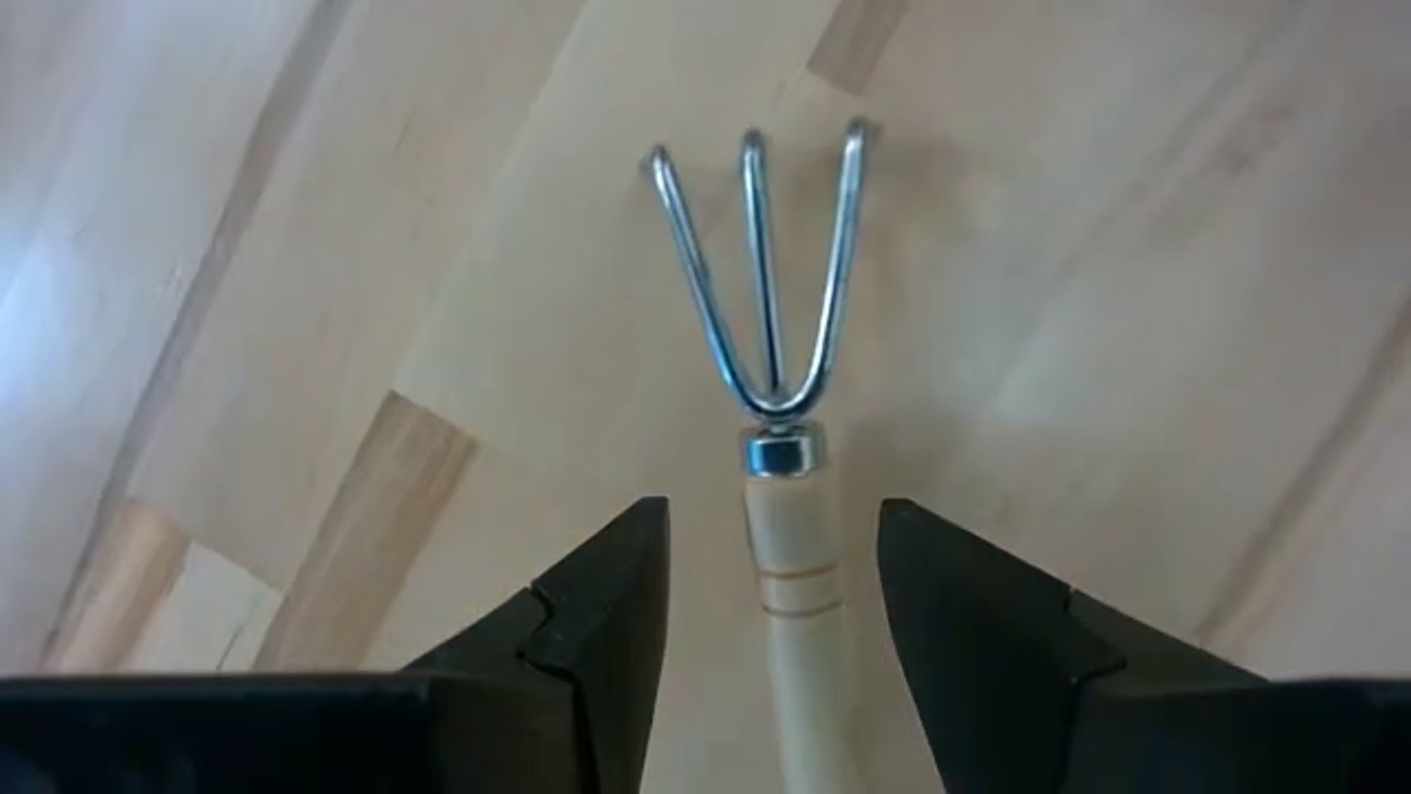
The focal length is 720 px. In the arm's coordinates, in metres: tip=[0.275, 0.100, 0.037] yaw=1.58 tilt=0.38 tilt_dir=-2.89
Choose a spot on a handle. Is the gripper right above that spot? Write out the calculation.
Handle: pixel (788, 596)
Where the gripper would land: (778, 517)
Offset right in the image ~ 0.002 m
Offset up in the image ~ -0.014 m
Image right, in the arm's axes = (cos(yaw), sin(yaw)) = (cos(1.58), sin(1.58)) = (-0.009, 1.000)
Image up, in the arm's axes = (-sin(yaw), cos(yaw)) = (-1.000, -0.009)
Move = offset right * image right + offset up * image up = 0.002 * (-0.009, 1.000) + (-0.014) * (-1.000, -0.009) = (0.014, 0.002) m
New position = tip + move = (0.275, 0.100) + (0.014, 0.002) = (0.289, 0.102) m
Length of the move = sqrt(0.014**2 + 0.002**2) = 0.014 m
Lined up (within 0.02 m)? 0.014 < 0.02, so yes
